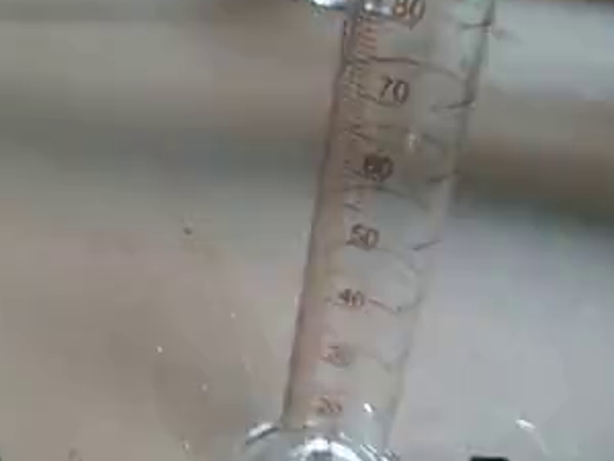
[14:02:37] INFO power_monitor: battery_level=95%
**At what distance from the camera does pixel (469, 349) appear in centimeters? No need to be exact. Answer in JSON.**
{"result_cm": 31}

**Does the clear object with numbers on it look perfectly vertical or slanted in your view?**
It looks slanted, with its upper part leaning to the right.

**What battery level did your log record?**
95%

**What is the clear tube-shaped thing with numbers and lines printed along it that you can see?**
A graduated cylinder

**Which is the far one, pixel (246, 257) or pixel (393, 144)? Answer in JSON.**
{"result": "pixel (246, 257)"}

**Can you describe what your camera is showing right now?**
I see a close-up of a clear graduated cylinder with numbered markings, slanting across the view in front of a blurry beige and grey background.

**is the camera less than 7 cm away from the graduated cylinder at (387, 148)
Answer in JSON.**
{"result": false}

